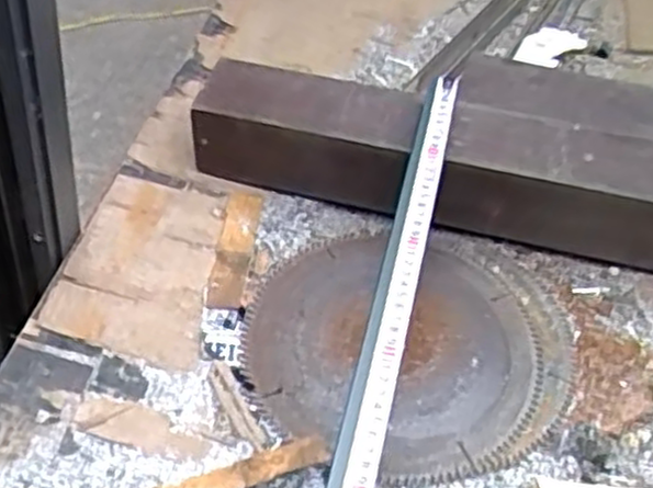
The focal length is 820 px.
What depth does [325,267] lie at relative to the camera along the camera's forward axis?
0.74 m

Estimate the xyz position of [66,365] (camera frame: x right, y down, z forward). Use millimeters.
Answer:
(-205, 96, 641)

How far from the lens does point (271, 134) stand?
73.4 cm

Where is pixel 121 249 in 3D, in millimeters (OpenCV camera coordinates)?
(-181, 5, 722)

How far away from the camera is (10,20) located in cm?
51.9

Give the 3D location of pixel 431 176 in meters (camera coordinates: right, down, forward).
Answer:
(0.083, -0.054, 0.653)

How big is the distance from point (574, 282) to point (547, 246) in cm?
4.1

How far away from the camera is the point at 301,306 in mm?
701

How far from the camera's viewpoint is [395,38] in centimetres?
96.2

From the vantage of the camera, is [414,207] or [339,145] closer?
[414,207]

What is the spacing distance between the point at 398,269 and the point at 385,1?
0.51 metres

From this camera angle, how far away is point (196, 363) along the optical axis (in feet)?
2.16

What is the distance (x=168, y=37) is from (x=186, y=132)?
130.6cm

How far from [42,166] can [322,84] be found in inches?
10.61

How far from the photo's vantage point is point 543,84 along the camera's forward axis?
809 mm

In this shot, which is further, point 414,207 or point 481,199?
point 481,199

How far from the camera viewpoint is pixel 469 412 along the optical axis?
0.64m

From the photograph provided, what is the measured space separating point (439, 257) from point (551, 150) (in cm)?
13.5

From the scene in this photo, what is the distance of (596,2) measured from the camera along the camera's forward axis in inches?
41.09

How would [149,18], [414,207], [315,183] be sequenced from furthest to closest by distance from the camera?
[149,18] → [315,183] → [414,207]

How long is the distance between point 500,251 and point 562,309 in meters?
0.08

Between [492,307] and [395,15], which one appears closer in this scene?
[492,307]

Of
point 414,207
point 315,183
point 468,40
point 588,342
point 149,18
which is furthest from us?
point 149,18
